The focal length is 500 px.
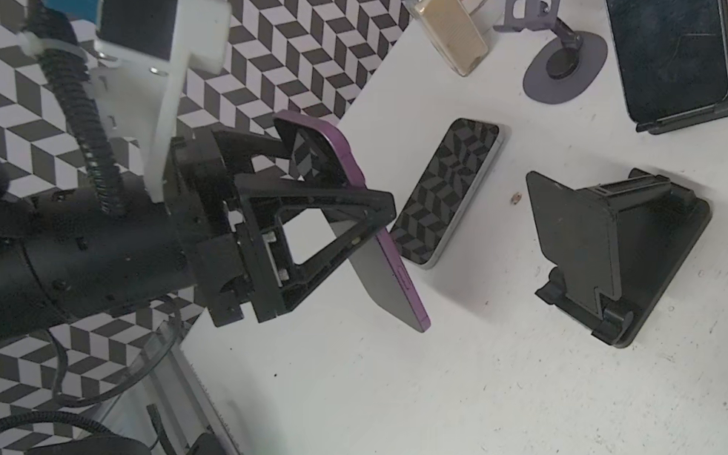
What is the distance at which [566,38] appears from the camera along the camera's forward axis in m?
0.45

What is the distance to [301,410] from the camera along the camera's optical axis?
1.558ft

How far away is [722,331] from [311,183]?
25.3cm

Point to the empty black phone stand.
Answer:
(603, 241)

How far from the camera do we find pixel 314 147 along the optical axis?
29.1 cm

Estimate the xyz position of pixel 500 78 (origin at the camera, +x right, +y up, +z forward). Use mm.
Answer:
(144, 145, 511)

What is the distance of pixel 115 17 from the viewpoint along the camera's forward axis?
252mm

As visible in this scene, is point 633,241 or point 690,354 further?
point 633,241

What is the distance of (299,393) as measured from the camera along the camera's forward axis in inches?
19.21

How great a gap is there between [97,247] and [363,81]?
1.651ft

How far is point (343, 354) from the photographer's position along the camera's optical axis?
472 mm

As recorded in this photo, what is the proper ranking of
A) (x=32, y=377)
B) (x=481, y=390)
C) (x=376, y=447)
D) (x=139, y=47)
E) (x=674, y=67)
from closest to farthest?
(x=139, y=47)
(x=674, y=67)
(x=481, y=390)
(x=376, y=447)
(x=32, y=377)

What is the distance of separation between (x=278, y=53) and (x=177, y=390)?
37.9 centimetres

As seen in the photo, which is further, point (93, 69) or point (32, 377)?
point (32, 377)

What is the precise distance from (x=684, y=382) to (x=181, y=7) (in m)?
0.32

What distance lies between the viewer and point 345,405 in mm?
441

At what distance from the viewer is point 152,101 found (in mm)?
267

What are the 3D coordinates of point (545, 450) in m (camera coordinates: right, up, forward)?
(0.118, -0.138, 0.301)
